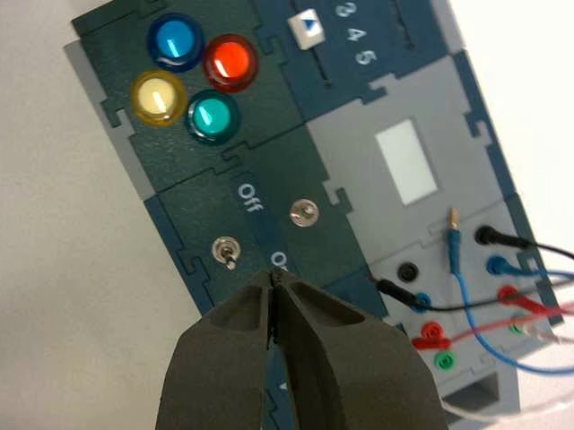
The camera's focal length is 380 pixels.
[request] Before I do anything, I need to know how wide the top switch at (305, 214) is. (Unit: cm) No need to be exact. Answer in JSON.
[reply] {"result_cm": 2}
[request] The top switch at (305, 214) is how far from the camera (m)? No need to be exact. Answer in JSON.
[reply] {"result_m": 0.24}
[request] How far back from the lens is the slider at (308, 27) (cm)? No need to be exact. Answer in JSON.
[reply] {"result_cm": 21}
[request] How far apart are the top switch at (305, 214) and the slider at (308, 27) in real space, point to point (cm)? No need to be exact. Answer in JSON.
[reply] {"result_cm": 11}
